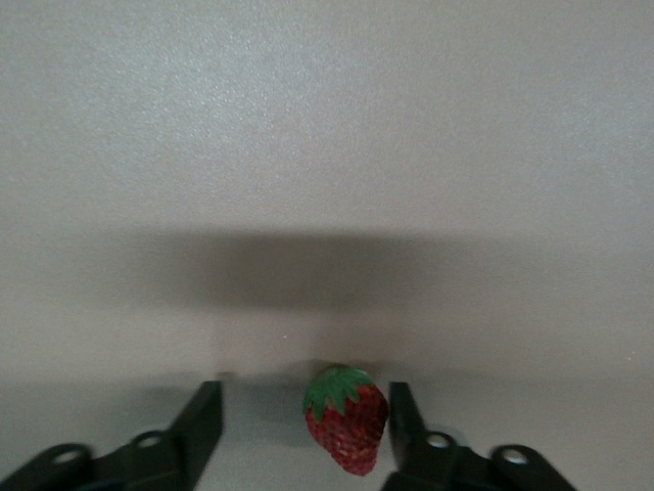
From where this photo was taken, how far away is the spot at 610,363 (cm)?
17.8cm

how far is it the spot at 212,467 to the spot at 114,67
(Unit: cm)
15.9cm

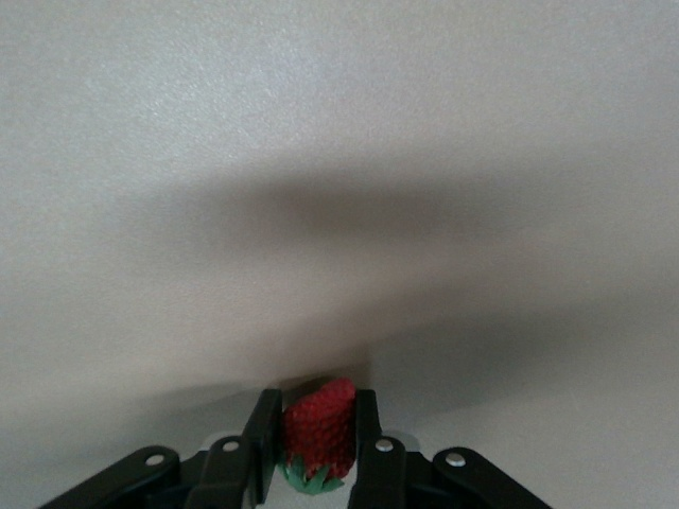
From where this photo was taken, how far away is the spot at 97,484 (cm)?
9.9cm

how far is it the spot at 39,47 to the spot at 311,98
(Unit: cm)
8.2cm

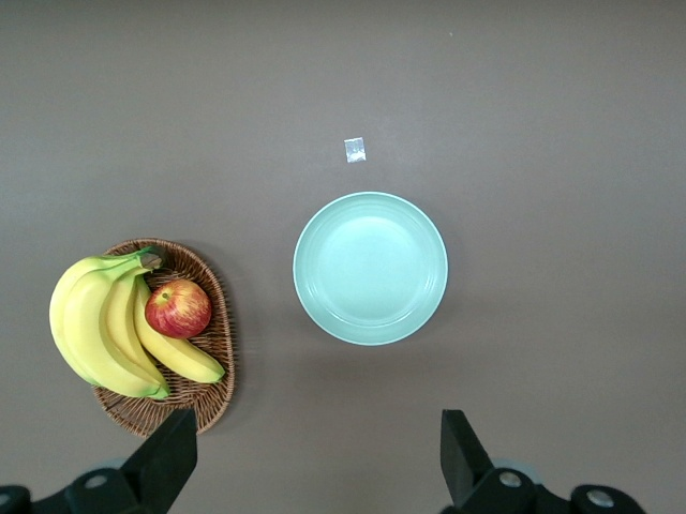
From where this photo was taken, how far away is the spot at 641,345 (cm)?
53.9cm

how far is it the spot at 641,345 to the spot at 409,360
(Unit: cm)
30.3cm

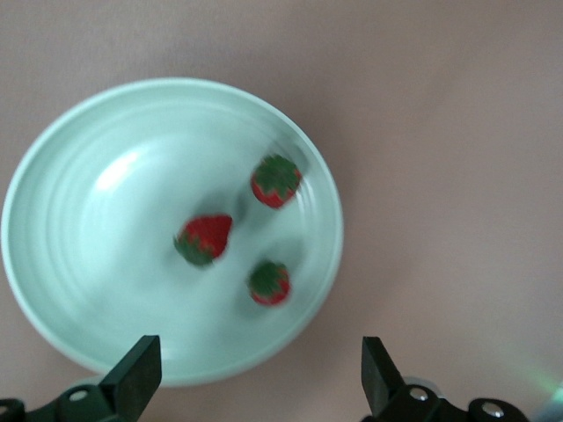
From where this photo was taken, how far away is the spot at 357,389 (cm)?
32.0cm

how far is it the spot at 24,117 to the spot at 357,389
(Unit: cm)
33.4cm

